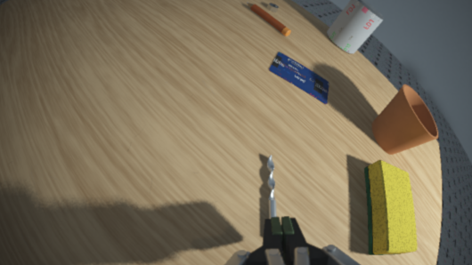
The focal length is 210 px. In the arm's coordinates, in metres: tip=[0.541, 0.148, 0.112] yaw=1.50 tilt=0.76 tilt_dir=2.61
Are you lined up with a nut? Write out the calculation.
Nut: pixel (272, 7)
Spot straight below the gripper: (265, 235)
Offset right in the picture: about 0.030 m
Offset up in the picture: about 0.374 m
Picture right, in the arm's axes = (cos(yaw), sin(yaw)) = (cos(1.50), sin(1.50)) = (0.071, 0.997)
Picture up, in the arm's axes = (-sin(yaw), cos(yaw)) = (-0.997, 0.071)
Move = offset right * picture right + offset up * picture up = 0.030 * (0.071, 0.997) + 0.374 * (-0.997, 0.071) = (-0.371, 0.056) m
Goal = tip + move = (0.541, 0.148) + (-0.371, 0.056) = (0.170, 0.204) m
Distance to move = sqrt((-0.371)^2 + 0.056^2) = 0.375 m
Lined up (within 0.02 m)? 0.375 >= 0.02, so no
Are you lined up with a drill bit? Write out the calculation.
Drill bit: pixel (271, 187)
Spot straight below the gripper: (265, 235)
Offset right in the picture: about 0.004 m
Offset up in the picture: about 0.039 m
Picture right, in the arm's axes = (cos(yaw), sin(yaw)) = (cos(1.50), sin(1.50)) = (0.071, 0.997)
Picture up, in the arm's axes = (-sin(yaw), cos(yaw)) = (-0.997, 0.071)
Move = offset right * picture right + offset up * picture up = 0.004 * (0.071, 0.997) + 0.039 * (-0.997, 0.071) = (-0.039, 0.007) m
Goal = tip + move = (0.541, 0.148) + (-0.039, 0.007) = (0.502, 0.155) m
Distance to move = sqrt((-0.039)^2 + 0.007^2) = 0.040 m
Lined up (within 0.02 m)? 0.040 >= 0.02, so no
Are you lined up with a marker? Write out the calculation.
Marker: pixel (270, 19)
Spot straight below the gripper: (265, 235)
Offset right in the picture: about 0.019 m
Offset up in the picture: about 0.312 m
Picture right, in the arm's axes = (cos(yaw), sin(yaw)) = (cos(1.50), sin(1.50)) = (0.071, 0.997)
Picture up, in the arm's axes = (-sin(yaw), cos(yaw)) = (-0.997, 0.071)
Move = offset right * picture right + offset up * picture up = 0.019 * (0.071, 0.997) + 0.312 * (-0.997, 0.071) = (-0.310, 0.041) m
Goal = tip + move = (0.541, 0.148) + (-0.310, 0.041) = (0.231, 0.189) m
Distance to move = sqrt((-0.310)^2 + 0.041^2) = 0.313 m
Lined up (within 0.02 m)? 0.313 >= 0.02, so no
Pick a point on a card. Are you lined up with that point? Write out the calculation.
Card: pixel (300, 76)
Spot straight below the gripper: (265, 235)
Offset right in the picture: about 0.058 m
Offset up in the picture: about 0.193 m
Picture right, in the arm's axes = (cos(yaw), sin(yaw)) = (cos(1.50), sin(1.50)) = (0.071, 0.997)
Picture up, in the arm's axes = (-sin(yaw), cos(yaw)) = (-0.997, 0.071)
Move = offset right * picture right + offset up * picture up = 0.058 * (0.071, 0.997) + 0.193 * (-0.997, 0.071) = (-0.188, 0.072) m
Goal = tip + move = (0.541, 0.148) + (-0.188, 0.072) = (0.353, 0.220) m
Distance to move = sqrt((-0.188)^2 + 0.072^2) = 0.201 m
Lined up (within 0.02 m)? 0.201 >= 0.02, so no
